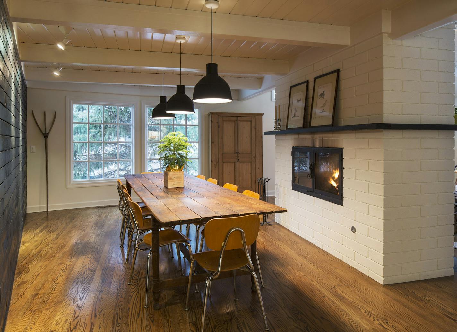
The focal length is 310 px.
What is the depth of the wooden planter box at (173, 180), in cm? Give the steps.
Edges: (164, 179), (183, 179)
Physical size: about 24.4 cm
Size in the image = 183 - 164 = 19 px
Depth = focal length * physical size / size in the image = 310 * 24.4 / 19 = 398.1 cm
